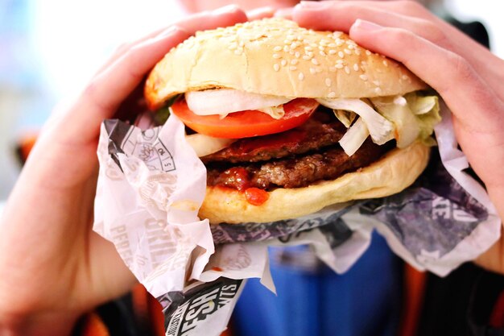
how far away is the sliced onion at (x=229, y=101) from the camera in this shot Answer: 11.0 inches.
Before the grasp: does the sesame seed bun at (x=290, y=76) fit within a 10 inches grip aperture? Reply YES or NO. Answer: YES.
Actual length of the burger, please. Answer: 4.8 inches.
